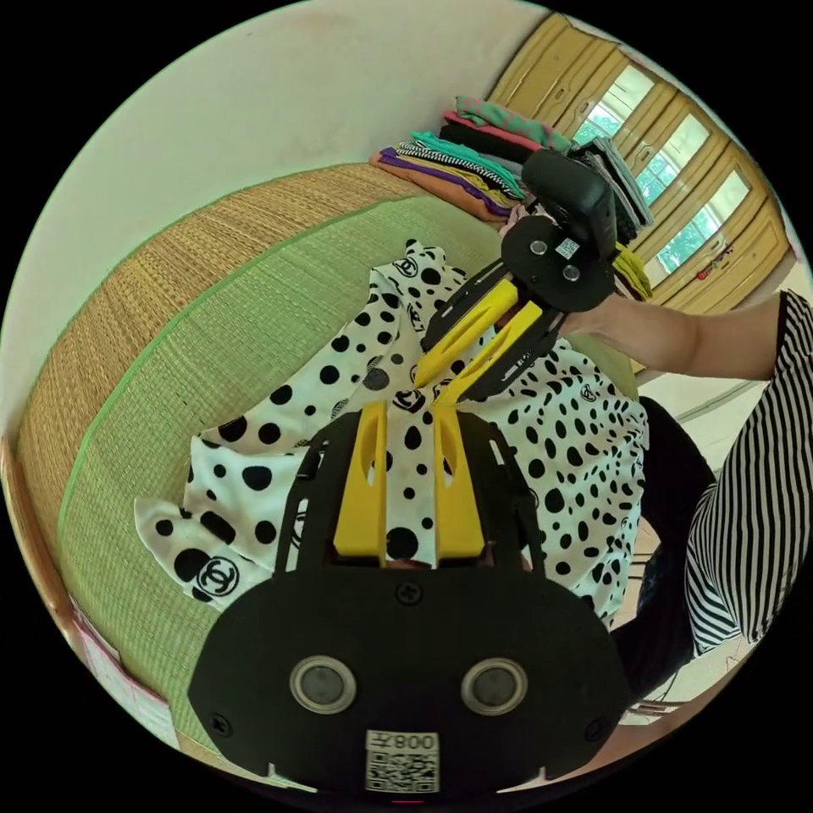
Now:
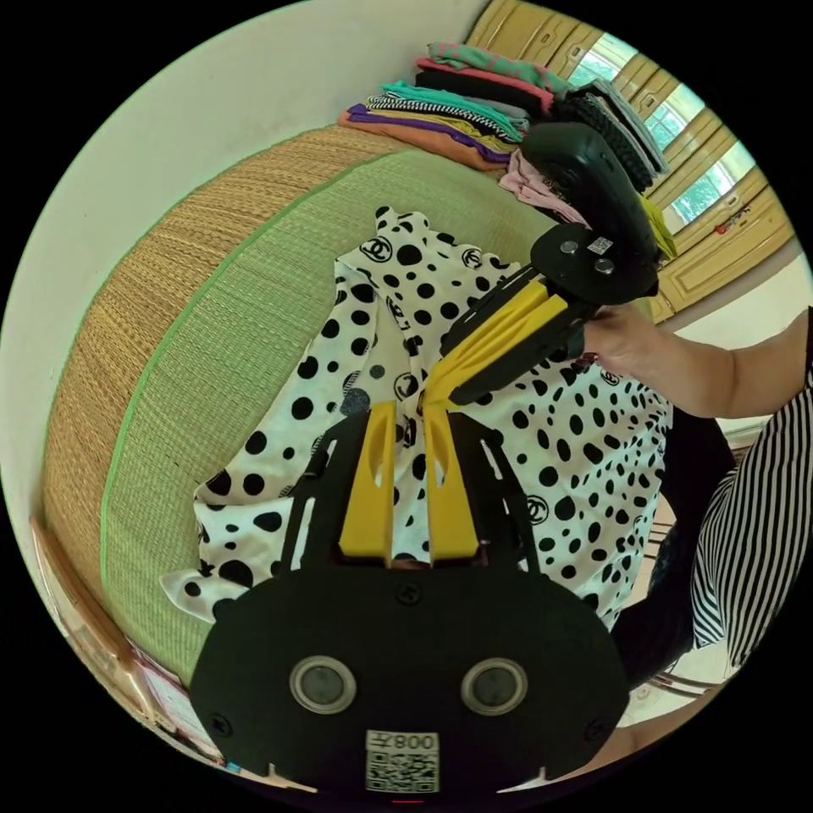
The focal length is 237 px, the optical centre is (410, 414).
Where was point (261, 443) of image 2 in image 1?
[286, 396]
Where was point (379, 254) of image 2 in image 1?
[407, 270]
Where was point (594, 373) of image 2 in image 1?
[575, 390]
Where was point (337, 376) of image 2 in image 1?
[363, 356]
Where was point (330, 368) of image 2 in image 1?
[358, 349]
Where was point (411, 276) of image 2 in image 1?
[430, 292]
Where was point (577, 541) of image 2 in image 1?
[567, 536]
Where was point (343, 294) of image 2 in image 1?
[375, 296]
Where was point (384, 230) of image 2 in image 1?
[412, 254]
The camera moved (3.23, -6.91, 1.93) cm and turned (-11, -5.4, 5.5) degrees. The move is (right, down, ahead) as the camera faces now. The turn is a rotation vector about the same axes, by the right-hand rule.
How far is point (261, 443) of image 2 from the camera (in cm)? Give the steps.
Match in image 1: (286, 396)
Lens distortion: too large to triangulate
Estimated depth ≈ 18.4 cm
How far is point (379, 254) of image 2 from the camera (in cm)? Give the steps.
Match in image 1: (407, 270)
Lens distortion: too large to triangulate
Estimated depth ≈ 23.5 cm
